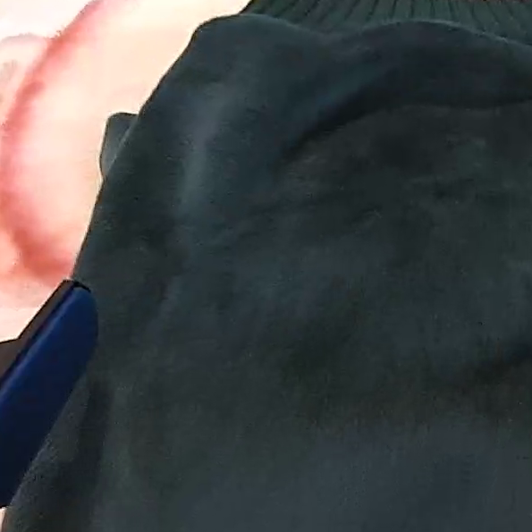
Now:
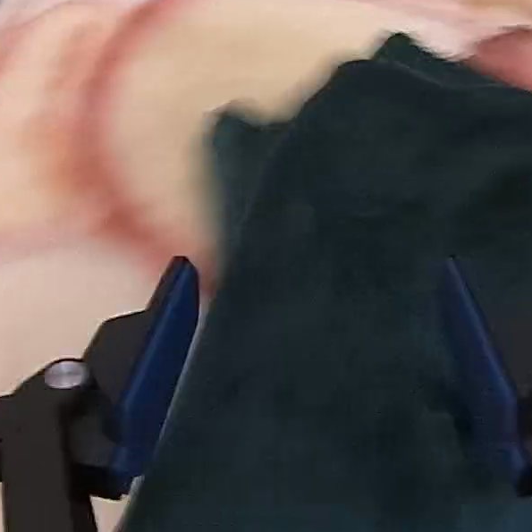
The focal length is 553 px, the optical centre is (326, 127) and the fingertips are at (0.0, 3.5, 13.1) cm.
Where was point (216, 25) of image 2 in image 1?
[136, 30]
